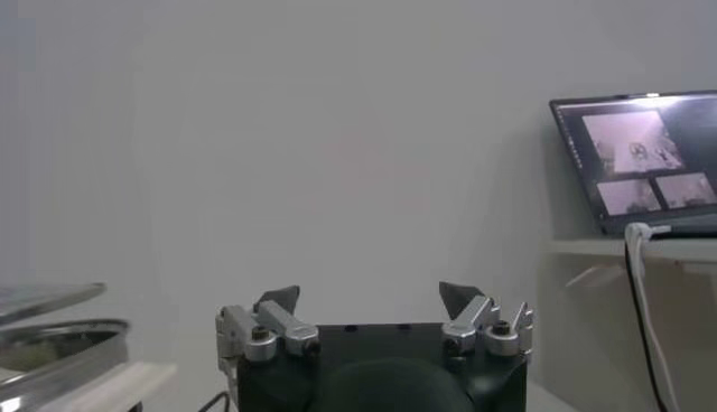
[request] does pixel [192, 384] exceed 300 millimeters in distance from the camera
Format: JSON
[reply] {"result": true}
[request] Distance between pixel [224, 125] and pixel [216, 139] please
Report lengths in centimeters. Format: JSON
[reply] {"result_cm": 2.5}
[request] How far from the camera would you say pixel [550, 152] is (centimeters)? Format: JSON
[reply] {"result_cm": 68.1}
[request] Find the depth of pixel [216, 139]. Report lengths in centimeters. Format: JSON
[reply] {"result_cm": 59.4}
